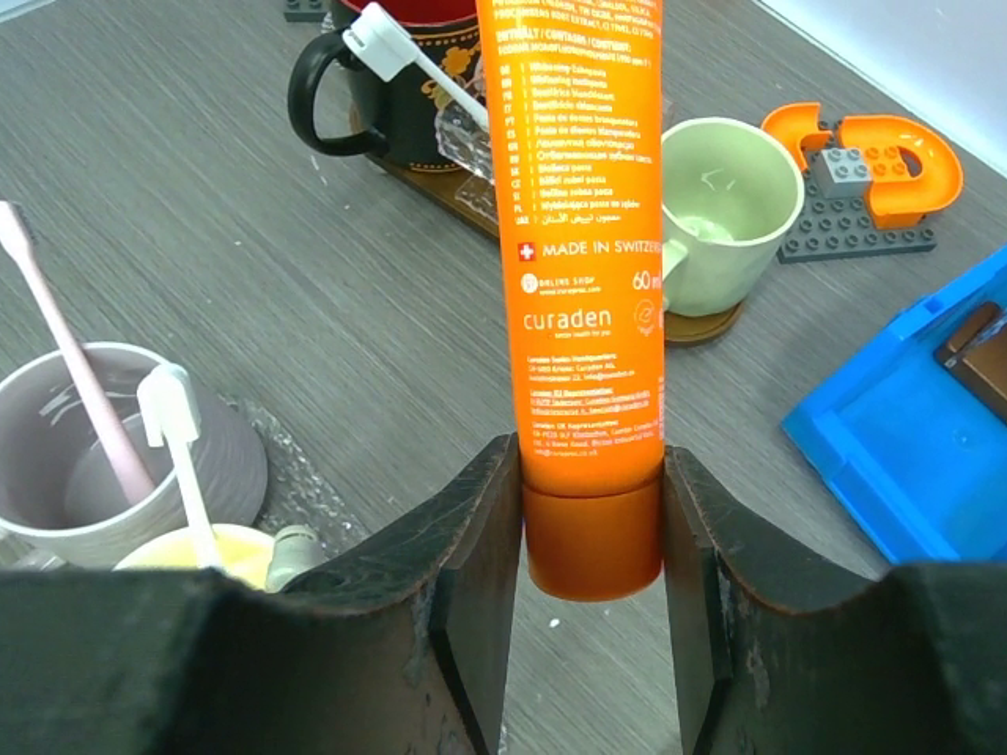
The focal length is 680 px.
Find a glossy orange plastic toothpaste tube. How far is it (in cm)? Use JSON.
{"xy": [586, 236], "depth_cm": 11.9}
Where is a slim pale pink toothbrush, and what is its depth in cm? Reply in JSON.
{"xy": [66, 338], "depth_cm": 29.8}
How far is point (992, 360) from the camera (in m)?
0.45
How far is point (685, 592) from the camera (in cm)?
10.5
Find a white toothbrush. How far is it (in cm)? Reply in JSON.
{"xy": [184, 464], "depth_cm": 26.3}
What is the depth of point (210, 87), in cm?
49.2
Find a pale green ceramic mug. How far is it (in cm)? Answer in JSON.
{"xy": [727, 197], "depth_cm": 41.8}
